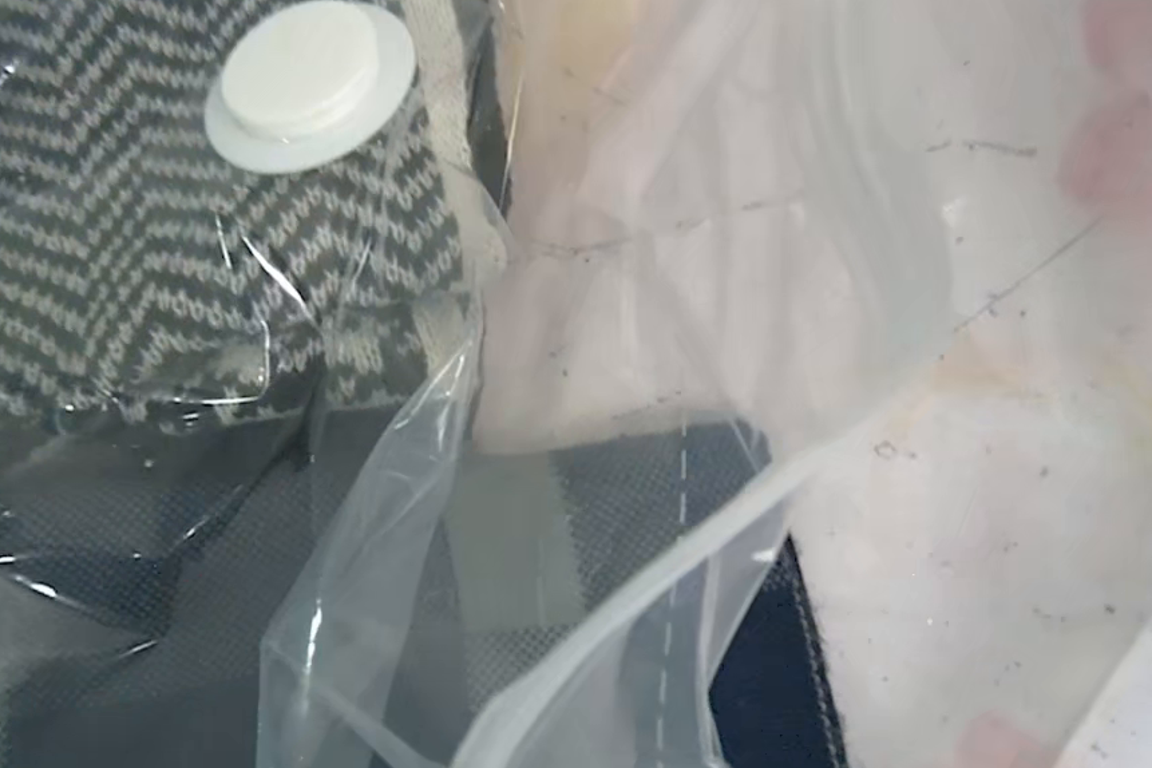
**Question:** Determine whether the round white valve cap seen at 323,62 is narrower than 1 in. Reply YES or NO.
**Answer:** NO

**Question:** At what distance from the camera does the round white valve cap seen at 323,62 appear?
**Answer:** 8.8 in

